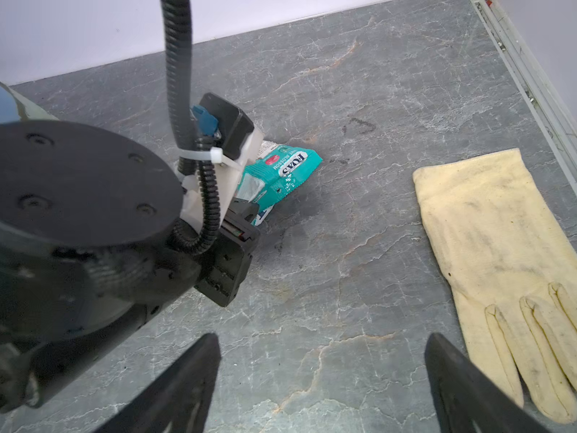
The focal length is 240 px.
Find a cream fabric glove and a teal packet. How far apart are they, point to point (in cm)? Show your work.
Cream fabric glove: pixel (532, 310), depth ≈ 23.3 cm
Teal packet: pixel (285, 166), depth ≈ 29.5 cm
Gap across the image ≈ 28.4 cm
Depth gap = 29.5 − 23.3 = 6.2 cm
Distance = √(gap across the image² + depth gap²) = √(28.4² + 6.2²) = 29.1 cm
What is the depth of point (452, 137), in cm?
33.5
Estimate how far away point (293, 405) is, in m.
0.241
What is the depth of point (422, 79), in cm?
38.8
